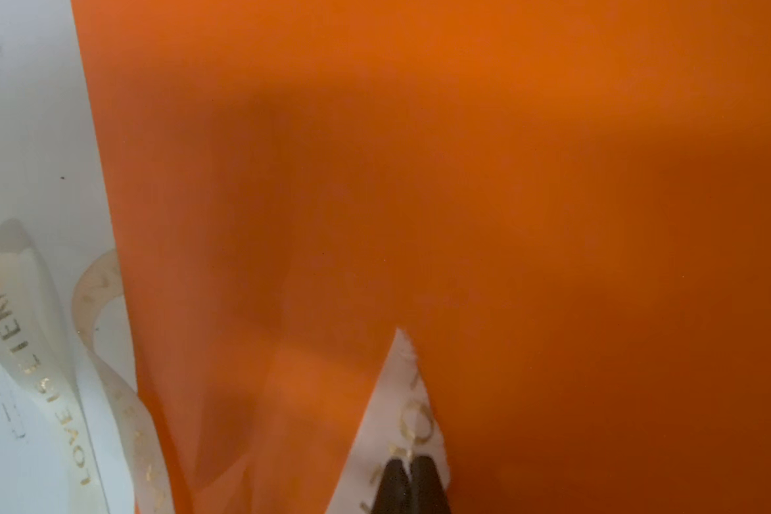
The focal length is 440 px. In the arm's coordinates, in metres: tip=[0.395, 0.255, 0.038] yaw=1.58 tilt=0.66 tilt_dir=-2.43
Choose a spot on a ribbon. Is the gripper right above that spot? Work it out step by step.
Ribbon: pixel (399, 413)
Where the gripper would land: (428, 454)
Gap right in the picture: about -0.008 m
Gap up in the picture: about 0.007 m
Picture right, in the arm's axes = (cos(yaw), sin(yaw)) = (cos(1.58), sin(1.58)) = (-0.009, 1.000)
Picture up, in the arm's axes = (-sin(yaw), cos(yaw)) = (-1.000, -0.009)
Move = gap right * picture right + gap up * picture up = -0.008 * (-0.009, 1.000) + 0.007 * (-1.000, -0.009) = (-0.007, -0.008) m
Goal = tip + move = (0.395, 0.255) + (-0.007, -0.008) = (0.388, 0.247) m
Length of the move = sqrt((-0.007)^2 + (-0.008)^2) = 0.011 m
Lined up (within 0.02 m)? 0.011 < 0.02, so yes
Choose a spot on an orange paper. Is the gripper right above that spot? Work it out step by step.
Orange paper: pixel (653, 119)
Where the gripper would land: (428, 454)
Gap right in the picture: about 0.048 m
Gap up in the picture: about 0.068 m
Picture right, in the arm's axes = (cos(yaw), sin(yaw)) = (cos(1.58), sin(1.58)) = (-0.009, 1.000)
Picture up, in the arm's axes = (-sin(yaw), cos(yaw)) = (-1.000, -0.009)
Move = gap right * picture right + gap up * picture up = 0.048 * (-0.009, 1.000) + 0.068 * (-1.000, -0.009) = (-0.068, 0.047) m
Goal = tip + move = (0.395, 0.255) + (-0.068, 0.047) = (0.327, 0.302) m
Length of the move = sqrt((-0.068)^2 + 0.047^2) = 0.083 m
Lined up (within 0.02 m)? 0.083 >= 0.02, so no
